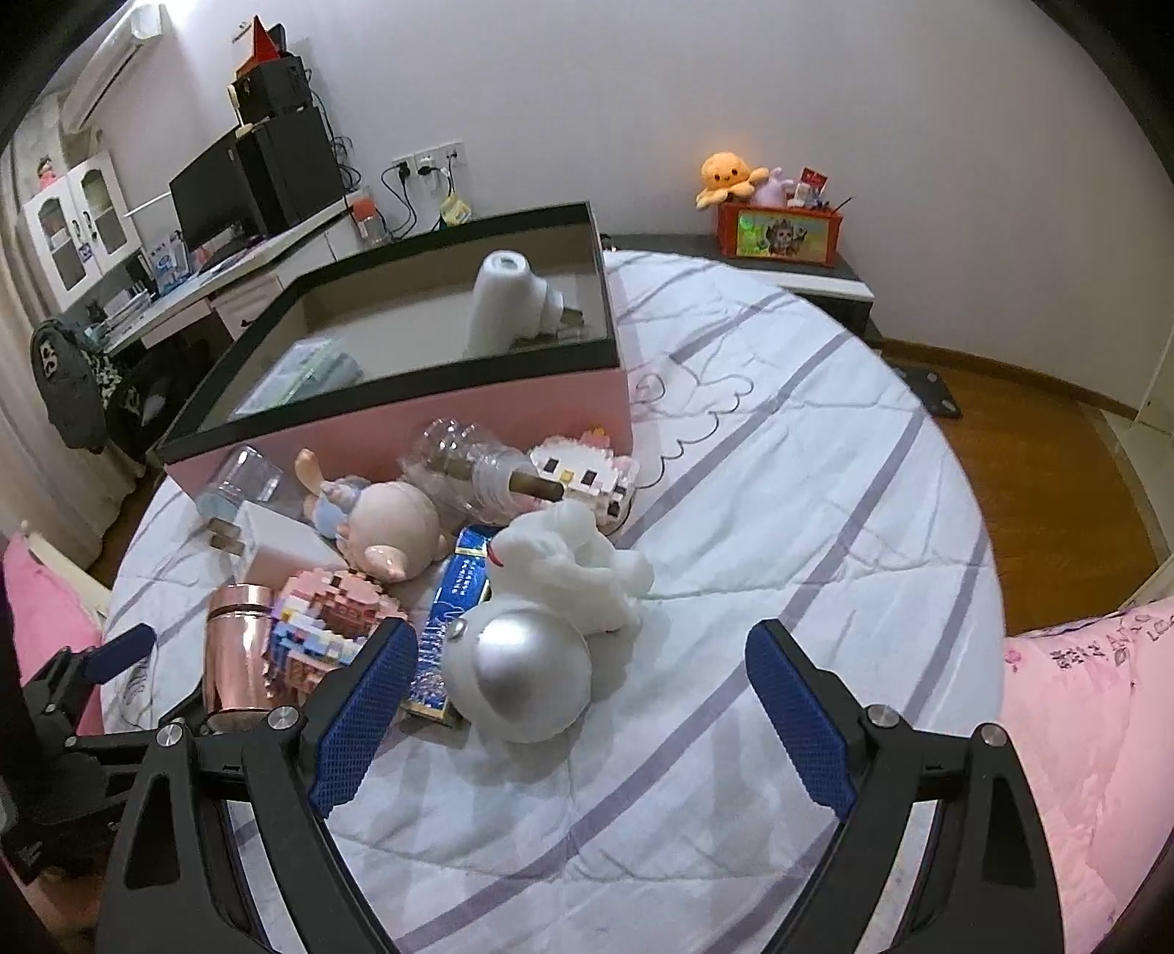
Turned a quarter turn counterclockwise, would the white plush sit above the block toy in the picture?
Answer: yes
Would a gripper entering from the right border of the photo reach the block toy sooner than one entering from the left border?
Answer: no
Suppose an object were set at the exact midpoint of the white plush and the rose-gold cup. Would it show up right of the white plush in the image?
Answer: no
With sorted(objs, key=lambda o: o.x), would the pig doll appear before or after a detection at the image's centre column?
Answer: before
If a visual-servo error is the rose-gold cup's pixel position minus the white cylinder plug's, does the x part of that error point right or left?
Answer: left
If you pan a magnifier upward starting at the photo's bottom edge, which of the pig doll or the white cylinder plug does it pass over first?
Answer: the pig doll
